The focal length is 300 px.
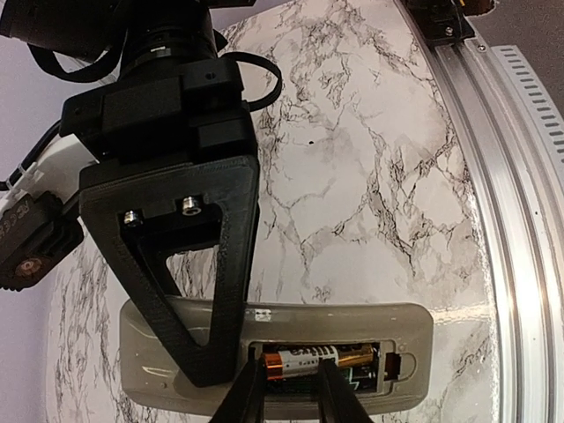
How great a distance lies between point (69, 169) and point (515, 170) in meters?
0.322

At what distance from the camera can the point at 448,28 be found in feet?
0.930

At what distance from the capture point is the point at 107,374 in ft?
1.065

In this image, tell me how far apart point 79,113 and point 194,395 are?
0.107m

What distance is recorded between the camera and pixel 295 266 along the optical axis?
0.274 metres

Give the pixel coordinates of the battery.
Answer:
[317,357]

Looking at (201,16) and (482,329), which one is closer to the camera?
(201,16)

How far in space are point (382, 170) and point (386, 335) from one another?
197 millimetres

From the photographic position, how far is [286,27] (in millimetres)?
437

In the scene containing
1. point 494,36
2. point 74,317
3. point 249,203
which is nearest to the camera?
point 249,203

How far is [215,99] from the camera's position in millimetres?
89

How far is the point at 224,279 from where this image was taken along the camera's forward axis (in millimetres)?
96

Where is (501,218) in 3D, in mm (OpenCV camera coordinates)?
(181, 1, 207)

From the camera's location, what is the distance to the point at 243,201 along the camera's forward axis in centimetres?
9.5

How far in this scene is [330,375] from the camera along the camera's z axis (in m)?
0.078

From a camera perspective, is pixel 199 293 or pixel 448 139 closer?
pixel 448 139

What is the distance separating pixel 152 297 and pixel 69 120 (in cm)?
6.6

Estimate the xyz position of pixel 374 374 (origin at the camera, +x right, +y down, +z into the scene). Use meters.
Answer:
(0.034, 0.061, 0.102)
